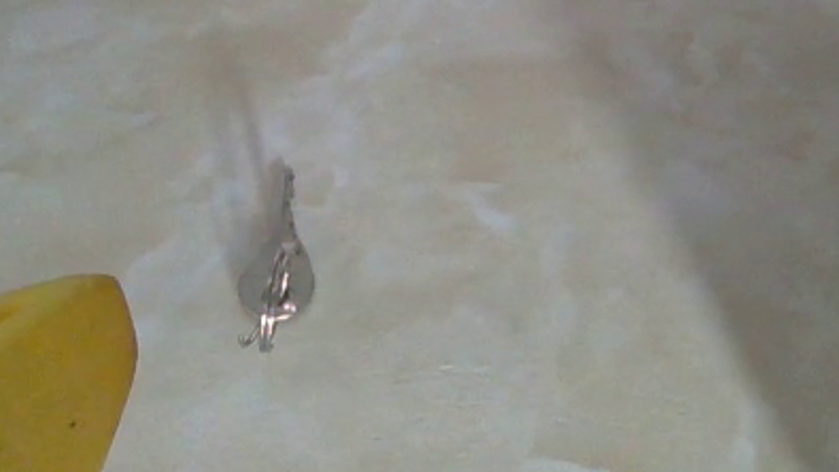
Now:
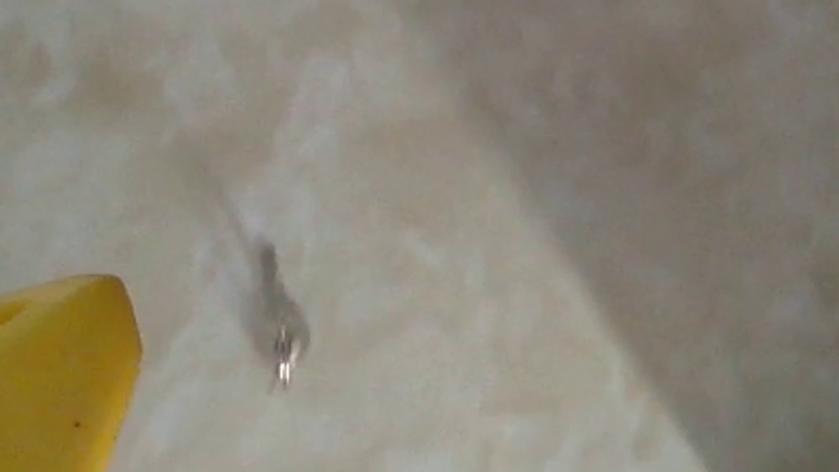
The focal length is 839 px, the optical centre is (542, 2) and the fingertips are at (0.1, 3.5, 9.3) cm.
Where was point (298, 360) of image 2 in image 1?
[292, 317]
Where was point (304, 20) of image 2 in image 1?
out of view
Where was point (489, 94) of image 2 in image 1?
[607, 46]
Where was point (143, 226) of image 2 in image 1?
[141, 121]
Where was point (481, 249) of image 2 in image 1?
[567, 222]
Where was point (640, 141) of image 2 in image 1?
[800, 131]
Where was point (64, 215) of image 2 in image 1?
[52, 92]
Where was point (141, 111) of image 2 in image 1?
out of view
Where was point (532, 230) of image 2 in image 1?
[641, 211]
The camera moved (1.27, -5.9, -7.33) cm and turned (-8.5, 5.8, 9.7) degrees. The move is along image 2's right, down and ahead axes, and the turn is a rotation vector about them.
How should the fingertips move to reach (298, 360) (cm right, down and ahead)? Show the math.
In image 1: (292, 317)
Lens distortion: small
With the camera's turn undone = (292, 317) rotated by (8.5, -5.8, -9.7) degrees = (257, 233)
Parallax in y = 233 − 360 = -127 px
Pixels from centre = 233 − 2 = 231 px
Depth = (focal length × move down − pixels from centre × move ahead) / parallax = (839 × (-5.9) − 231 × (-7.33)) / (-127) = (-4950.1 − (-1693.23)) / (-127) = -3256.87 / (-127) = 25.6 cm
Right of the camera = (x − centre x) × depth / focal length = (298 − 542) × 25.6 / 839 = -7.4 cm
Down from the camera = (y − centre y) × depth / focal length = (360 − 2) × 25.6 / 839 = 10.9 cm
Offset = (right, down, depth) − fingertips = (-7.4, 10.9, 25.6) − (0.1, 3.5, 9.3) = (-7.5, 7.4, 16.3) cm
Is that point where the fingertips would close? no
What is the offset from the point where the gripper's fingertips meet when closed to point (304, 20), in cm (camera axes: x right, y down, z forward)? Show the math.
In image 1: out of view, so can't triangulate
Estimated depth ≈ 33.9 cm
Right of the camera = (x − centre x) × depth / focal length = (304 − 542) × 33.9 / 839 = -9.6 cm
Down from the camera = (y − centre y) × depth / focal length = (20 − 2) × 33.9 / 839 = 0.7 cm
Offset = (right, down, depth) − fingertips = (-9.6, 0.7, 33.9) − (0.1, 3.5, 9.3) = (-9.7, -2.8, 24.6) cm
Is that point where the fingertips would close? no
